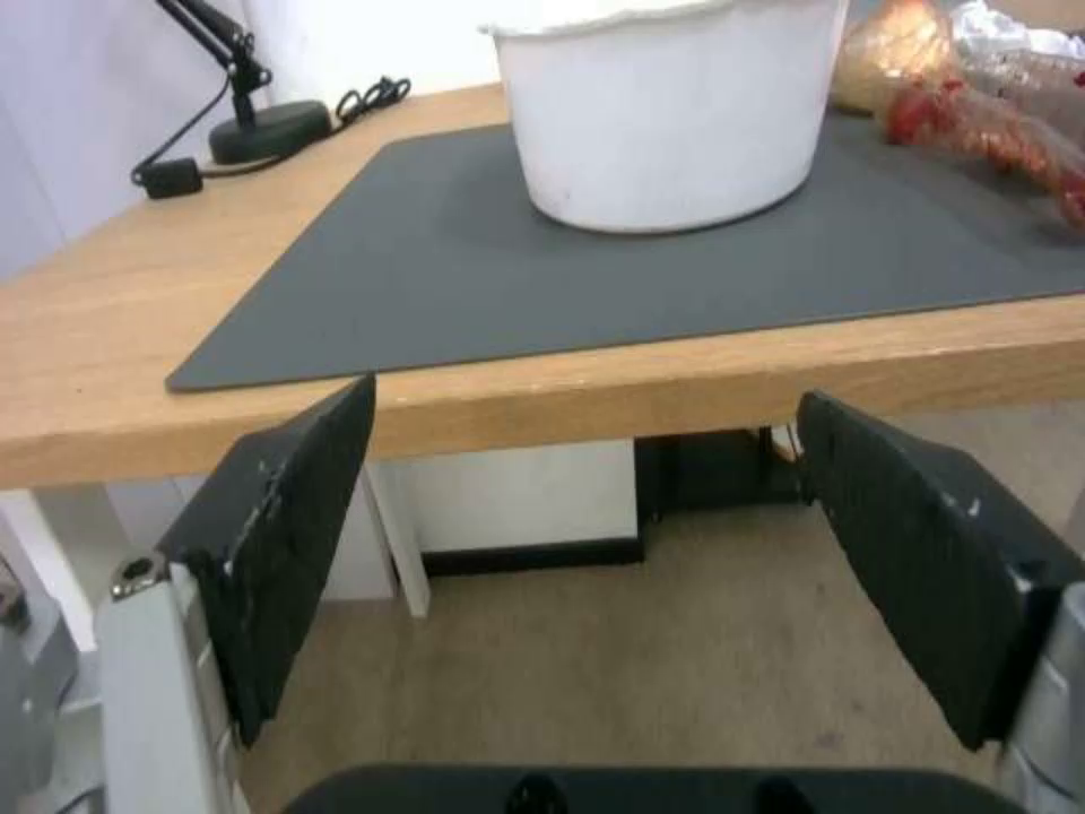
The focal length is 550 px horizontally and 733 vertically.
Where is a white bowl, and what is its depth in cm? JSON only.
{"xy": [665, 117], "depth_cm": 29.6}
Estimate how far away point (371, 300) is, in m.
0.34
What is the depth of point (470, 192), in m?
0.45
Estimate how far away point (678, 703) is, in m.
1.01
